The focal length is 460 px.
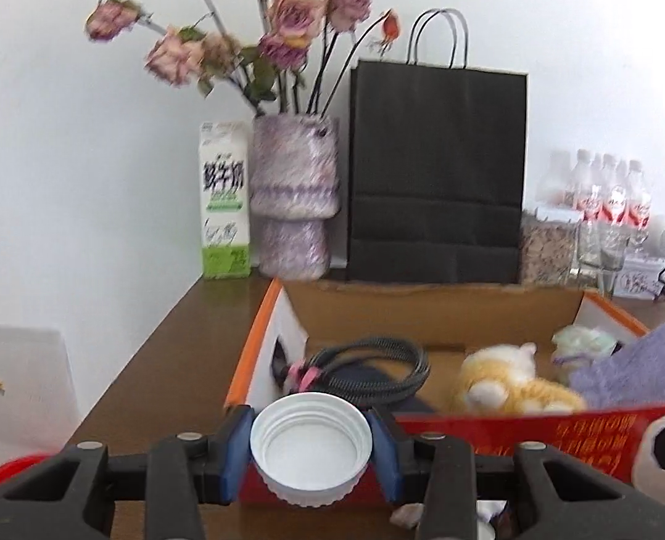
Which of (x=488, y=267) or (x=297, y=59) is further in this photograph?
(x=488, y=267)

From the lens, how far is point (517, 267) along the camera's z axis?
66.8 cm

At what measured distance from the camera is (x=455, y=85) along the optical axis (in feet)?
2.014

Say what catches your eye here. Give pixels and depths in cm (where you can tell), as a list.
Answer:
- red bucket (2,474)
- black paper bag (434,169): 63.9 cm
- white bottle cap (311,455): 12.6 cm
- coiled black cable (372,363)
- milk carton (224,203): 66.3 cm
- red cardboard box (594,437): 22.7 cm

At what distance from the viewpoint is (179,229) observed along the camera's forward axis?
30.43 inches

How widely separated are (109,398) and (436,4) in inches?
28.87

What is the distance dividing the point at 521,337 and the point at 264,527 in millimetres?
336

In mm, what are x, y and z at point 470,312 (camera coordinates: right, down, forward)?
(139, 41, 448)

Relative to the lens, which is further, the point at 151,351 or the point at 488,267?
the point at 488,267

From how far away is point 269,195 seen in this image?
2.115 feet

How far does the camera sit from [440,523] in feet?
0.212

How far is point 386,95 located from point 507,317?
35.6 cm

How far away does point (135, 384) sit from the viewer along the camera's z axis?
376mm

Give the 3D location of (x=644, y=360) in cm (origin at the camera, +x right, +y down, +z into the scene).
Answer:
(24.8, 6.7, 29.9)

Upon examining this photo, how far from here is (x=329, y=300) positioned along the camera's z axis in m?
0.445

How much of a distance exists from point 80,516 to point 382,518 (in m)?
0.219

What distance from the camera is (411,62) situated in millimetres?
672
